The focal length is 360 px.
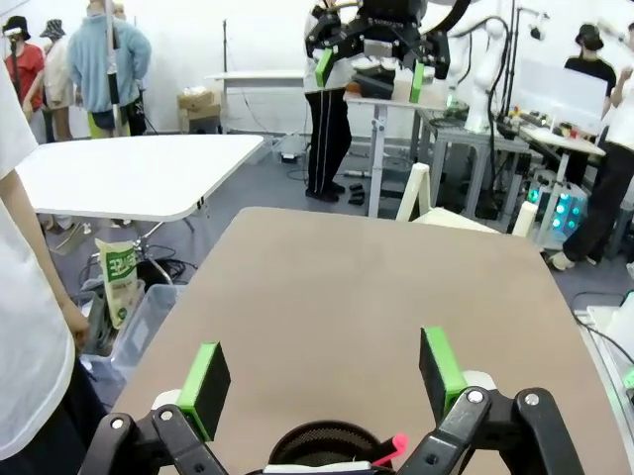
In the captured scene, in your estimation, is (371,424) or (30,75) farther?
(30,75)

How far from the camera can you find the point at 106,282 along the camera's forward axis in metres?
1.386

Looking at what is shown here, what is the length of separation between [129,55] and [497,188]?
2694mm

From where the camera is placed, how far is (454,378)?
0.109 meters

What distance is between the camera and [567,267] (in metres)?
2.161

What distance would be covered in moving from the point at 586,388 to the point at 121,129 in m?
1.963

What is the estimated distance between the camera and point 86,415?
1.853 feet

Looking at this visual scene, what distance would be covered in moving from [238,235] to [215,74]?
3.257 metres

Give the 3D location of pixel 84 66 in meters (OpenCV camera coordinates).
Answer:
(-1.498, -1.133, 1.754)

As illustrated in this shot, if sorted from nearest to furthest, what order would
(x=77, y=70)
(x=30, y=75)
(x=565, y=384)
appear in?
(x=565, y=384) < (x=77, y=70) < (x=30, y=75)

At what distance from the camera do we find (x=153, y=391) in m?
0.351

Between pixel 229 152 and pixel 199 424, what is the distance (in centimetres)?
103.5

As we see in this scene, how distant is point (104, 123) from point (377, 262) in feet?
8.052

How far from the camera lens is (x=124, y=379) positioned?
1.283m

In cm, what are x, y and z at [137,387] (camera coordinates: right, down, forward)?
(-20.8, 16.5, 35.3)

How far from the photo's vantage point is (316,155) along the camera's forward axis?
8.507ft

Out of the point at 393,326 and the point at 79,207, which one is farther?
the point at 79,207

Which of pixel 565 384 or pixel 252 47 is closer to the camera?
pixel 565 384

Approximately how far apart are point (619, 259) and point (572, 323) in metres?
2.766

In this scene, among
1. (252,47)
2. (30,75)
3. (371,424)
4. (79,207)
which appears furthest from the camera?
(252,47)

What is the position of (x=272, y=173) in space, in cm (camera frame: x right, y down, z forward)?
(-42.9, -65.6, 331.9)

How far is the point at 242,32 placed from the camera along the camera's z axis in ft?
10.624

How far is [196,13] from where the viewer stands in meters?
3.131
